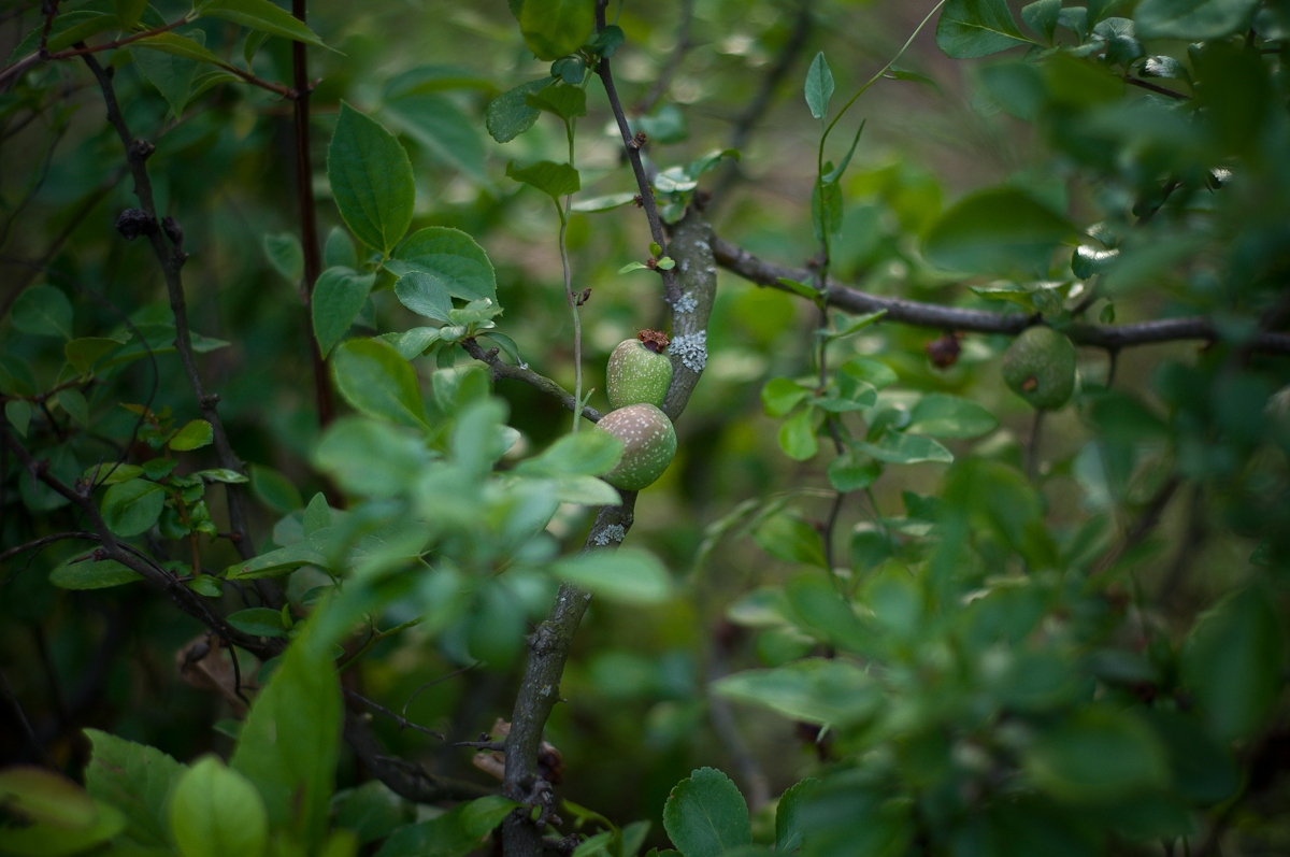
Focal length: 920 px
If I'm looking through this camera, how far away is point 904,447?
A) 83.4 centimetres
B) 54.6 centimetres
C) 127.4 centimetres
Answer: B
How far off is point 972,40 from whoever took this picture?
A) 133.4 centimetres
B) 216.1 centimetres
C) 50.9 centimetres
D) 82.4 centimetres
Answer: C
What's the camera depth reading for the speckled green fruit at 640,445?
A) 42.6 centimetres
B) 20.3 centimetres
C) 9.7 centimetres
D) 4.6 centimetres
Answer: A
Estimate, in the real 3D scene, the distance from the green leaf at 807,690 to the speckled green fruit at 640,445.
A) 10.1 centimetres
B) 14.7 centimetres
C) 6.9 centimetres
Answer: B
Which one's nearer, point 1230,109 or point 1109,41?
A) point 1109,41
B) point 1230,109
Answer: B
Range to the green leaf at 807,690?
A) 20.0 centimetres
B) 7.9 centimetres
C) 12.6 centimetres
D) 31.9 centimetres
Answer: D
